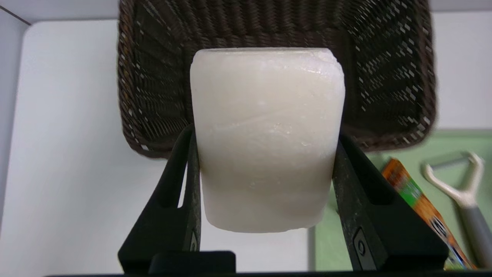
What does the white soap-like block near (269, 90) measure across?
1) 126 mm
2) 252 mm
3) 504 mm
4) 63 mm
4) 63 mm
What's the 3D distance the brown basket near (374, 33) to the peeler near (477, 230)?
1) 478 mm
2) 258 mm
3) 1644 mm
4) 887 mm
2) 258 mm
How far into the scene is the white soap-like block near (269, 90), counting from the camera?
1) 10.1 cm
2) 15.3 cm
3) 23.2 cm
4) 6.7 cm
1) 10.1 cm
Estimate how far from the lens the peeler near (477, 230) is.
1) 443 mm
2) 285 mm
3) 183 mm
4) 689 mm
2) 285 mm
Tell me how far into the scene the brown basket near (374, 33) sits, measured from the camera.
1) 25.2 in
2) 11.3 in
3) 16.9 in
2) 11.3 in
